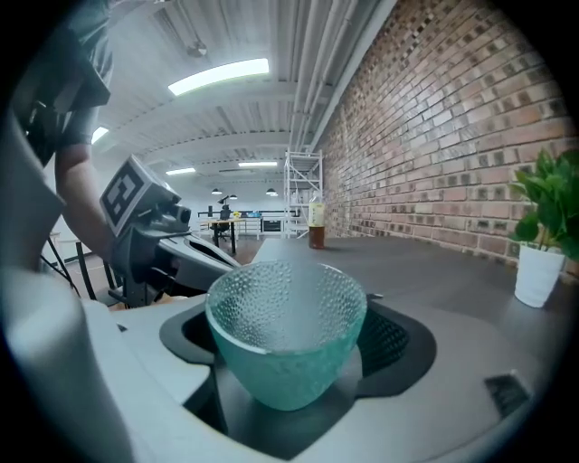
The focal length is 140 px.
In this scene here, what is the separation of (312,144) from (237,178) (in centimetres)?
275.5

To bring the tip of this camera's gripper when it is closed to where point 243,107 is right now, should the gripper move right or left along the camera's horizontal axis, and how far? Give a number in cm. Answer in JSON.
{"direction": "left", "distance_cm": 87.8}

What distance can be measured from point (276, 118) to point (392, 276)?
11.158 feet

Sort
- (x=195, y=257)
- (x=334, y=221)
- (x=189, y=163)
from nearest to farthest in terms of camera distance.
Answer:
(x=195, y=257)
(x=334, y=221)
(x=189, y=163)

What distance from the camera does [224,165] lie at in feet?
13.627

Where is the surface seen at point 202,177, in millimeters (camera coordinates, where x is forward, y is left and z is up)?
(4193, 3103, 1788)

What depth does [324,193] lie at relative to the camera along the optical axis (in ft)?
7.266

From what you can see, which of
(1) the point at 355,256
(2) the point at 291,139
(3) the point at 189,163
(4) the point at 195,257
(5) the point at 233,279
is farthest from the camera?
(3) the point at 189,163

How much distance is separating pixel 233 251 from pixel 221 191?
2621 millimetres

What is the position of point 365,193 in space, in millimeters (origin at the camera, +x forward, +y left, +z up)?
(1060, -653, 300)

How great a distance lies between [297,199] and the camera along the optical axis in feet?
7.687

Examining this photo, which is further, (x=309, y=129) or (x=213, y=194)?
(x=213, y=194)

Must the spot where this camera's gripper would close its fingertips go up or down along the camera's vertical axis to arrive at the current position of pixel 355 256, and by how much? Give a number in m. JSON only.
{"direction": "down", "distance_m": 0.036}

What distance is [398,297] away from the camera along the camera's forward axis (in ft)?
0.575

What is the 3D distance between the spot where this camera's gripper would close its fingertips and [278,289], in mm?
3

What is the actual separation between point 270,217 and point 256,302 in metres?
4.539

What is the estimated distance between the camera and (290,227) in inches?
92.67

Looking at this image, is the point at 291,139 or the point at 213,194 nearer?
the point at 291,139

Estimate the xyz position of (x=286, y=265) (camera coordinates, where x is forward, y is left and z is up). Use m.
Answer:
(0.108, 0.003, -0.030)

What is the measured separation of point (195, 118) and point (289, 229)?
311.3 cm

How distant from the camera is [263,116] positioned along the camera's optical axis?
7.827 feet

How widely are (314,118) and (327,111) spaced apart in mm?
738

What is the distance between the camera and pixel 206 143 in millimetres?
2964

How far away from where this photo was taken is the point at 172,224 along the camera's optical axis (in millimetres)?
129

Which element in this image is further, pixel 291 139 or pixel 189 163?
pixel 189 163

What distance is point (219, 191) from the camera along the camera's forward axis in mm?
4332

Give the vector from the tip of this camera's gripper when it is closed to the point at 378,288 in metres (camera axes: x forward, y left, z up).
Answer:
(0.105, -0.169, -0.059)
